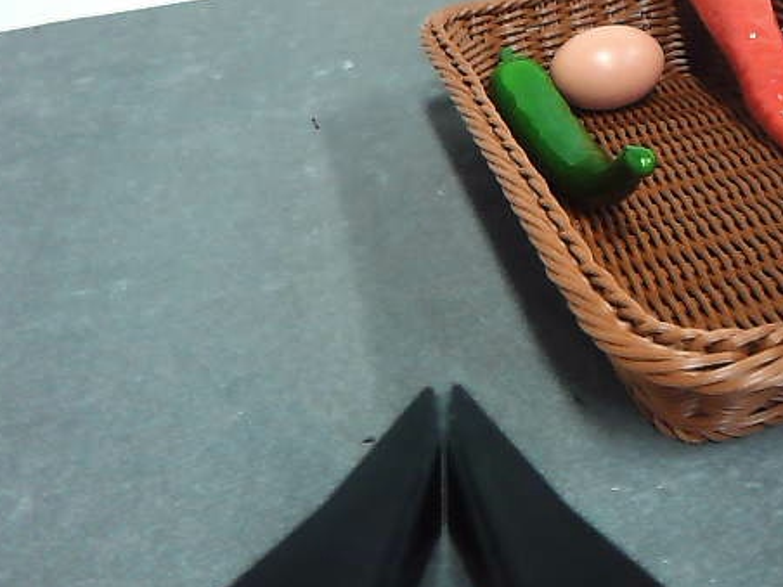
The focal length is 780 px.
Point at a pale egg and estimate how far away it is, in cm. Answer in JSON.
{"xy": [605, 66], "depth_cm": 40.7}
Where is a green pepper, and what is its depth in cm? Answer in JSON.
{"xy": [562, 134], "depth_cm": 36.0}
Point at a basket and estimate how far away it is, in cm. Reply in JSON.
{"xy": [778, 357], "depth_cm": 20.0}
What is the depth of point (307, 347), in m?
0.319
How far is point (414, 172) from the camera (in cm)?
42.5
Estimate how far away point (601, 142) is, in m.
0.403
